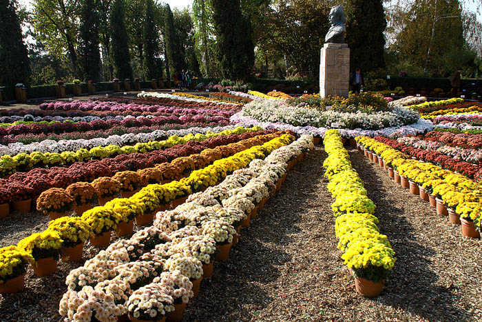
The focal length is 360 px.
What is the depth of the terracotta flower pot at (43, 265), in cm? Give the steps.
Endpoints: (32, 266), (57, 266)
Physical size ≈ 29.0 cm
Apparent size = 57 − 32 = 25 px
Distance from the camera = focal length × physical size ÷ apparent size = 360 × 29.0 ÷ 25 = 417.6 cm
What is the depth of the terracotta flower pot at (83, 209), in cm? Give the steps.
Endpoints: (76, 214), (91, 203)
Physical size ≈ 29.2 cm
Apparent size = √((91 − 76)² + (214 − 203)²) = 19 px
Distance from the camera = focal length × physical size ÷ apparent size = 360 × 29.2 ÷ 19 = 553.3 cm
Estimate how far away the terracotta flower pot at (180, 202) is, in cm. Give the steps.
Endpoints: (170, 205), (187, 196)
Physical size ≈ 32.2 cm
Apparent size = √((187 − 170)² + (205 − 196)²) = 19 px
Distance from the camera = focal length × physical size ÷ apparent size = 360 × 32.2 ÷ 19 = 610.1 cm
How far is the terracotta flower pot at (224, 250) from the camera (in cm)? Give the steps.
Endpoints: (224, 244), (224, 260)
Physical size ≈ 20.6 cm
Apparent size = 260 − 244 = 16 px
Distance from the camera = focal length × physical size ÷ apparent size = 360 × 20.6 ÷ 16 = 463.5 cm
